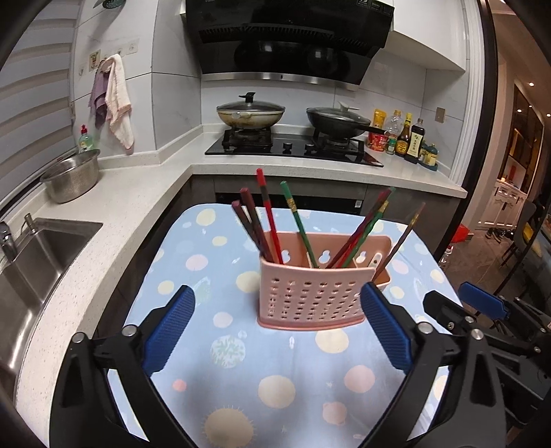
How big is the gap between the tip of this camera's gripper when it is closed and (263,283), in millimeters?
126

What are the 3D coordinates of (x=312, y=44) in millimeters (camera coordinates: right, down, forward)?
(184, -886, 761)

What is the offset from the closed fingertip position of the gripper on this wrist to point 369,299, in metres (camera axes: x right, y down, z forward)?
(0.050, 0.006, -0.031)

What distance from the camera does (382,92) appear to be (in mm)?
1033

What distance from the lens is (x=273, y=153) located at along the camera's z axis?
0.805 metres

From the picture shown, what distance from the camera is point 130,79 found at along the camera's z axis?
0.491 metres

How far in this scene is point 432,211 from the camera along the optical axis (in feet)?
2.805

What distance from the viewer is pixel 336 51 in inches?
30.50

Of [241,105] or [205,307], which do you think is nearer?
[205,307]

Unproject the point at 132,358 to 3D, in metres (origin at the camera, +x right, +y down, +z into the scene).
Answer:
(-0.050, 0.047, 0.050)

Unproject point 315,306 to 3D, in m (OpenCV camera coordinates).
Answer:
(0.054, 0.112, 0.268)

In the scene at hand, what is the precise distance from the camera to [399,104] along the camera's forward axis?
106.5 cm

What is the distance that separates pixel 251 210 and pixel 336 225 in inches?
15.20

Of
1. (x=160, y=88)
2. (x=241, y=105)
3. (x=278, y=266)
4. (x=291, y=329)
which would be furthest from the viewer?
(x=241, y=105)

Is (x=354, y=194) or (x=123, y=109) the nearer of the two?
(x=123, y=109)

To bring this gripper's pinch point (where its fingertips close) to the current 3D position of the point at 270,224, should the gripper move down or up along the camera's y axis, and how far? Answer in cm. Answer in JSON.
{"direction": "up", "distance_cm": 3.4}

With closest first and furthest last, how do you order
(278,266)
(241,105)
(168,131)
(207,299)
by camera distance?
(278,266) < (207,299) < (168,131) < (241,105)

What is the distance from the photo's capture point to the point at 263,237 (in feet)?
0.688

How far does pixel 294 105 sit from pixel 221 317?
118.2 cm

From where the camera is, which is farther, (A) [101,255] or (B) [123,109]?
(B) [123,109]

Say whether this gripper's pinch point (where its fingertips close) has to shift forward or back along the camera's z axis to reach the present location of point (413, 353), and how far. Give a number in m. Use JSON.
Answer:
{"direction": "back", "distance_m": 0.074}

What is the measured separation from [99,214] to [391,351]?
61.9 centimetres

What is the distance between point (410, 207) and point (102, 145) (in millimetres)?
1389

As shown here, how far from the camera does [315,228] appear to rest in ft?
1.697

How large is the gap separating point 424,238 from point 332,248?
0.996 m

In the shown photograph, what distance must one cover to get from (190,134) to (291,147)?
54.1 centimetres

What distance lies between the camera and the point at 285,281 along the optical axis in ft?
0.782
